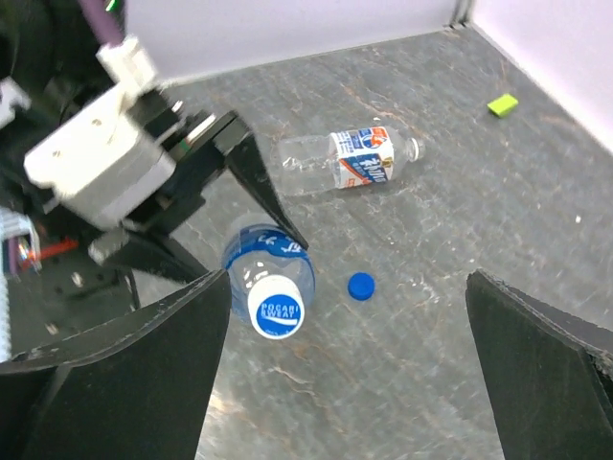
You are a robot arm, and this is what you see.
Should a stitched panorama frame go on the left or right edge to reveal more space on the side of the gripper opposite the white cap at [274, 299]?
A. right
B. left
=> A
Treating the picture as a map oriented with north at the top, which is further south: the bottle at [361, 157] or the solid blue cap at [361, 282]?
A. the solid blue cap
B. the bottle
=> A
